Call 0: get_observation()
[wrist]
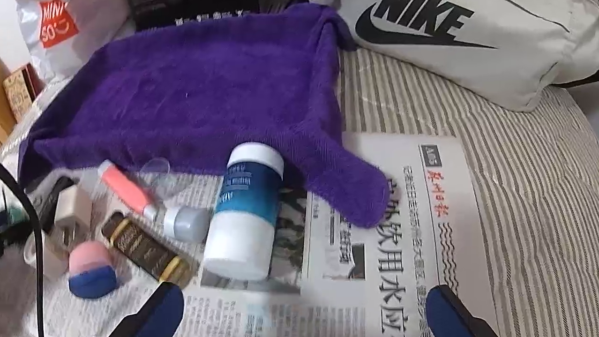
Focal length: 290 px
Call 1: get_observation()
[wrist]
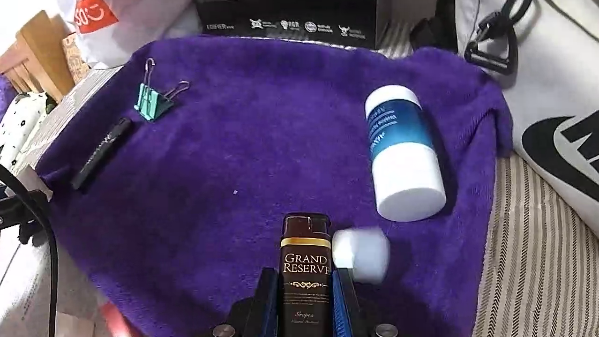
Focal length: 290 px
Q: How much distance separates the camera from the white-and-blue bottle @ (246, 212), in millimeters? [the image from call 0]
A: 147 millimetres
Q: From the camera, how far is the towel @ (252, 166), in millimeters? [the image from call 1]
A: 182 millimetres
